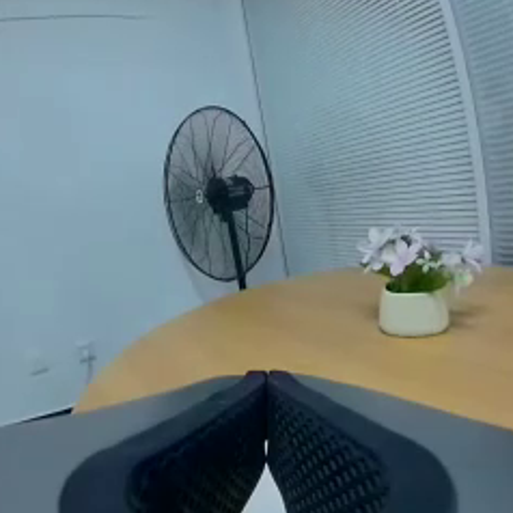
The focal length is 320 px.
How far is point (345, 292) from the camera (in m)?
0.799
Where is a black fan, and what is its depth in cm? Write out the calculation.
Position in the image: (220, 195)
Edge pixels: (218, 108), (218, 279)
Span in the image = 279 - 108 = 171 px
Real span ≈ 78.0 cm
Distance = focal length × real span / span in the image = 320 × 78.0 / 171 = 146.0 cm
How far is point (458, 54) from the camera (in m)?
0.812
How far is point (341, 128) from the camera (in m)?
1.273
